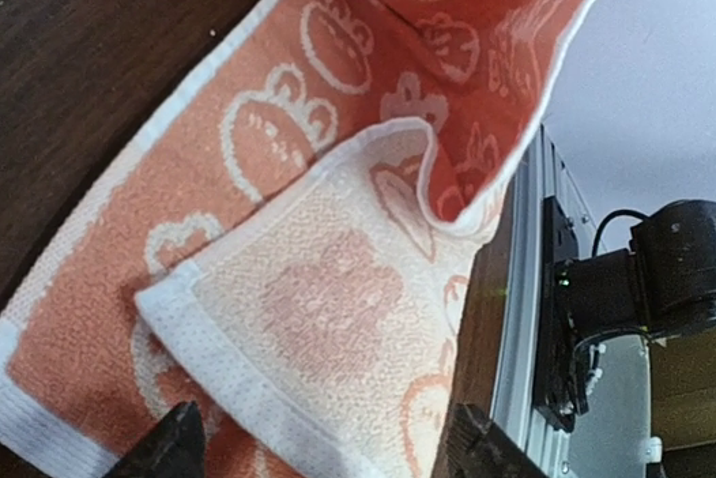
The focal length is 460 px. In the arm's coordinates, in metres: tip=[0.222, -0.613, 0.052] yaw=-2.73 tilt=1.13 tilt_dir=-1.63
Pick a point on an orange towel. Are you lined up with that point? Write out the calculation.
Orange towel: at (426, 21)
Where the gripper would land if it went straight down: (267, 426)
Offset right in the image ~ 0.066 m
Offset up in the image ~ 0.185 m
Image right, in the arm's axes = (cos(yaw), sin(yaw)) = (cos(-2.73), sin(-2.73)) = (-0.916, -0.400)
Image up, in the arm's axes = (-sin(yaw), cos(yaw)) = (0.400, -0.916)
Move = offset right * image right + offset up * image up = 0.066 * (-0.916, -0.400) + 0.185 * (0.400, -0.916) = (0.014, -0.196) m
New position = tip + move = (0.222, -0.613) + (0.014, -0.196) = (0.236, -0.809) m
Length of the move = sqrt(0.014**2 + (-0.196)**2) = 0.196 m
Lined up (within 0.02 m)? 0.196 >= 0.02, so no
